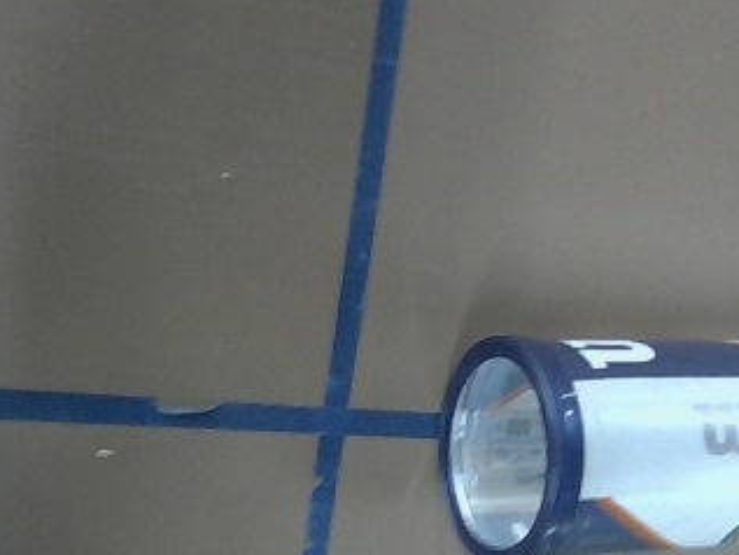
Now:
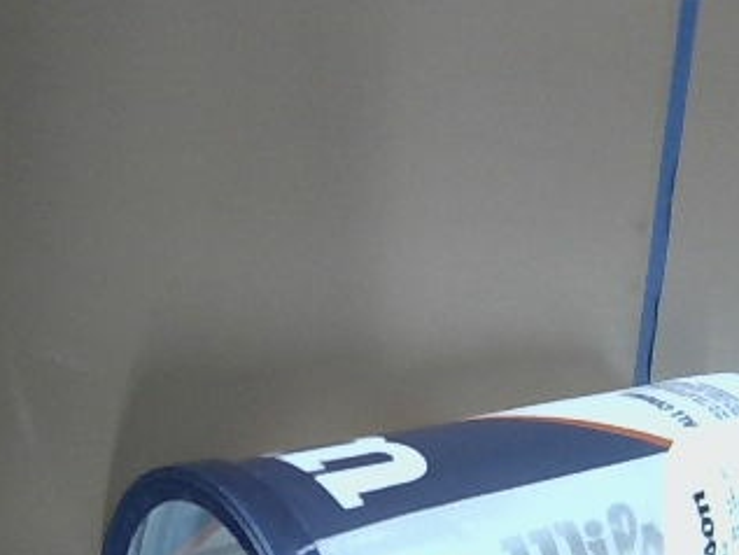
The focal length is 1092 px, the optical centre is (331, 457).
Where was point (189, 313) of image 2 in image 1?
[517, 255]
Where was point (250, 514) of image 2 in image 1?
[538, 363]
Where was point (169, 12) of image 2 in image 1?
[526, 69]
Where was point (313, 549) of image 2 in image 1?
[573, 395]
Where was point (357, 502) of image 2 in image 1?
[603, 366]
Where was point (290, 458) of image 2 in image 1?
[568, 341]
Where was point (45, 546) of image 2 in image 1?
[412, 387]
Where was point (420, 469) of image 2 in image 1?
[650, 357]
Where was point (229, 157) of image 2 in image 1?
[554, 159]
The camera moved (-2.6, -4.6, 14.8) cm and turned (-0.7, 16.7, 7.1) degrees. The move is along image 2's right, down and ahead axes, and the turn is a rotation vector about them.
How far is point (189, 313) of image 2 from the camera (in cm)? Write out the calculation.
Same point in image 1: (517, 255)
Lens distortion: small
With the camera's turn undone = (517, 255) rotated by (0.7, -16.7, -7.1) degrees = (170, 240)
Shift in y = 240 - 313 = -73 px
Pixels from centre = 240 - 457 = -217 px
Depth = (focal length × move down - pixels from centre × move ahead) / shift = (1092 × (-4.6) - (-217) × 14.8) / (-73) = (-5023.2 - (-3211.6)) / (-73) = -1811.6 / (-73) = 24.8 cm
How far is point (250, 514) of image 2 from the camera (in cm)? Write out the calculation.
Same point in image 1: (538, 363)
Lens distortion: small
With the camera's turn undone = (538, 363) rotated by (0.7, -16.7, -7.1) degrees = (204, 346)
Shift in y = 346 - 514 = -168 px
Pixels from centre = 346 - 457 = -111 px
Depth = (focal length × move down - pixels from centre × move ahead) / shift = (1092 × (-4.6) - (-111) × 14.8) / (-168) = (-5023.2 - (-1642.8)) / (-168) = -3380.4 / (-168) = 20.1 cm
